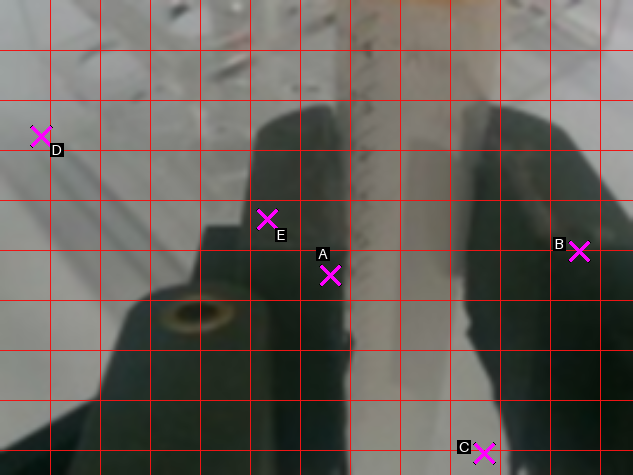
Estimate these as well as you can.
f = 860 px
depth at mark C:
0.19 m
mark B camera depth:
0.07 m
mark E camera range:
0.07 m
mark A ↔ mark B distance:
0.02 m
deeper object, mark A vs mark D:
mark D
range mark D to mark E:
0.20 m
